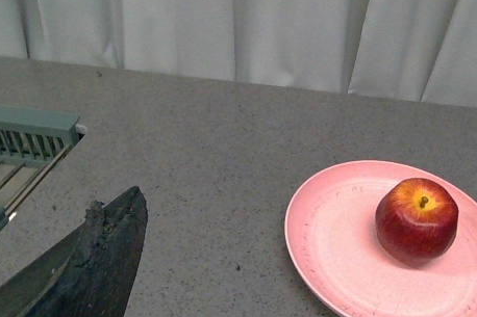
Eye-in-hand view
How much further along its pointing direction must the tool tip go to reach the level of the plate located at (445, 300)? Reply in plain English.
The plate located at (445, 300) is 18 centimetres ahead.
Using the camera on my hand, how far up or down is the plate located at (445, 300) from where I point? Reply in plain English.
A correction of 27 centimetres down.
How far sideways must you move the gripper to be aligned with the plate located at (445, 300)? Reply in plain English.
Something like 15 centimetres right.
